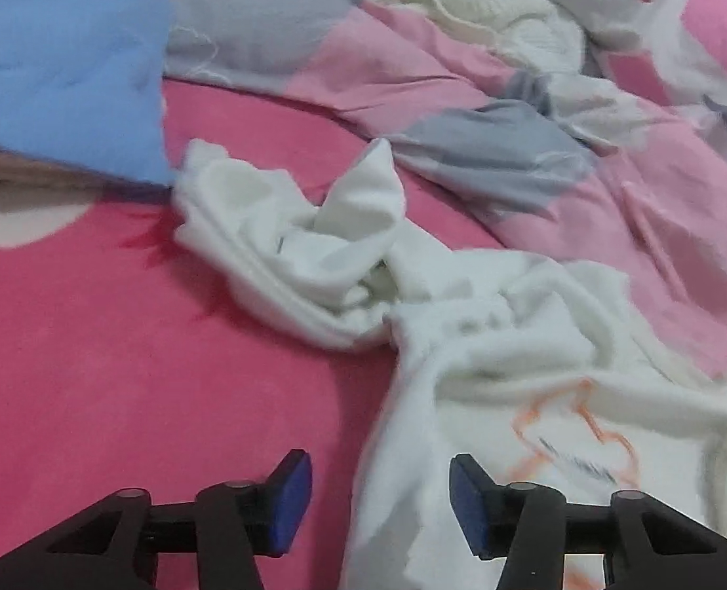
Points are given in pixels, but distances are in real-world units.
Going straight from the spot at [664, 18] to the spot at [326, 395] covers 60.0cm.
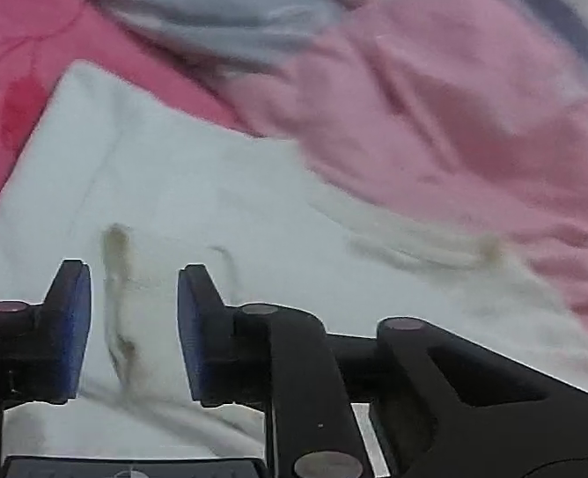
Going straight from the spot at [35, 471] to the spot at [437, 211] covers 43.5cm.
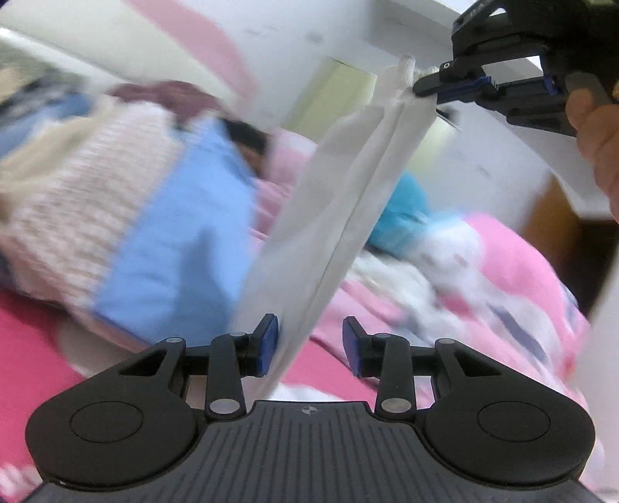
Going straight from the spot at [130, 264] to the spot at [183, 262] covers 6.1cm.
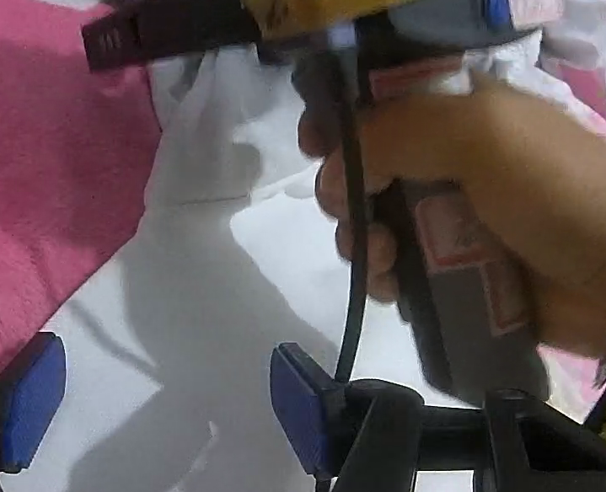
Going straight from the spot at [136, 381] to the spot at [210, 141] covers 11.3cm.
